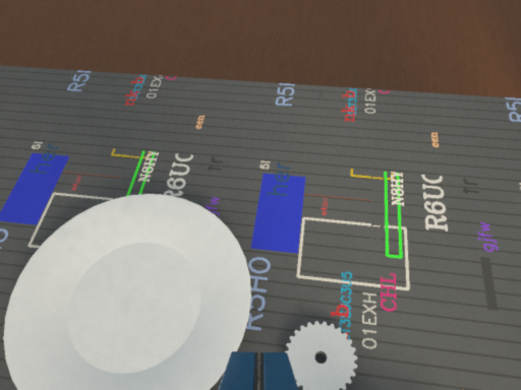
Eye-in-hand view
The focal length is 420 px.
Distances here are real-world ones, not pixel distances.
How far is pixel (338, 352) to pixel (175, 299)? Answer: 121 mm.
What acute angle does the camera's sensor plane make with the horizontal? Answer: 33 degrees.
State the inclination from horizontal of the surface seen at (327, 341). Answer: 0 degrees.
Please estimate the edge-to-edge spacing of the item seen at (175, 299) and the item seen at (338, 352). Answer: 30 mm.
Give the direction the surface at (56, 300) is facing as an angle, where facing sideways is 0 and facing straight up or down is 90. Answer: 65 degrees.
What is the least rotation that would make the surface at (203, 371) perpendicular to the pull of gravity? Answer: 18 degrees.
